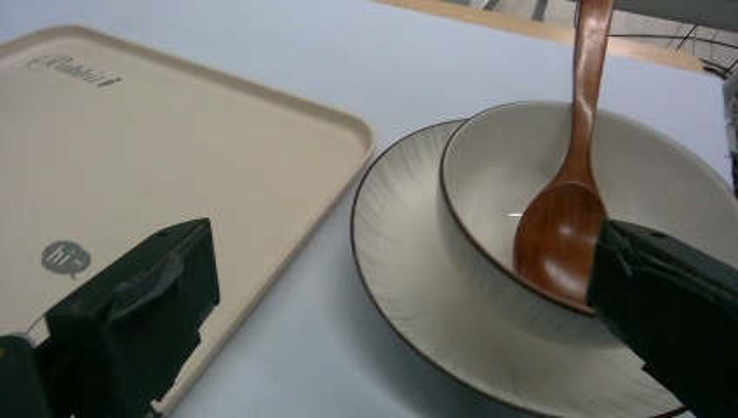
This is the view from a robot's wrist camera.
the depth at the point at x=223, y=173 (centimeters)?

around 25.4 cm

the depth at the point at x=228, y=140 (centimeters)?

around 27.7 cm

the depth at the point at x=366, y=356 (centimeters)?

around 17.7 cm

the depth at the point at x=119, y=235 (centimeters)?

around 22.0 cm

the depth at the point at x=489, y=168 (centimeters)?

around 19.8 cm

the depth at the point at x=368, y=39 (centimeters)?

around 38.8 cm

